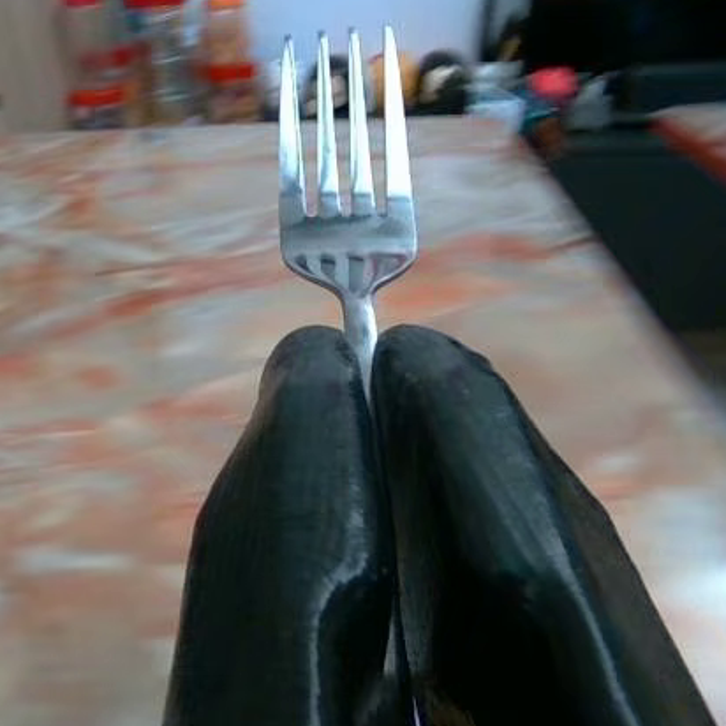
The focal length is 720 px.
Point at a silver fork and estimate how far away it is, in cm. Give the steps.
Location: (348, 254)
Edges: (280, 218), (412, 208)
Size in the image = sqrt((412 - 280)^2 + (218 - 208)^2) = 132 px
True size: about 2.3 cm
Distance = focal length * true size / size in the image = 720 * 2.3 / 132 = 12.5 cm
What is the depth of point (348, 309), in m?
0.116
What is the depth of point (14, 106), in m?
1.127
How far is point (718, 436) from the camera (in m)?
0.273
